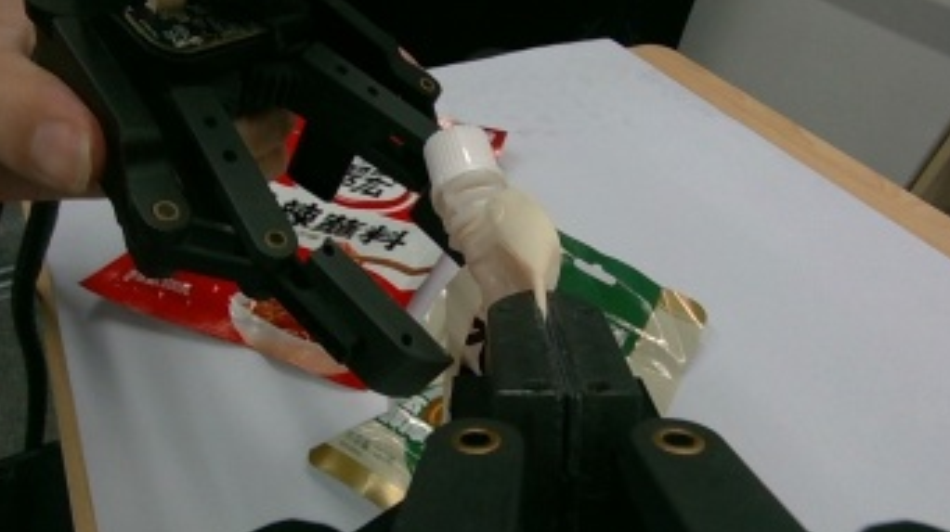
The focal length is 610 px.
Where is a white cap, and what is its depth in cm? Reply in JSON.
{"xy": [455, 151], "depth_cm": 16.6}
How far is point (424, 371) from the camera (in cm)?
14.2
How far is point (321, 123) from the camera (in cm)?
18.1
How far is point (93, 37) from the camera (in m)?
0.140
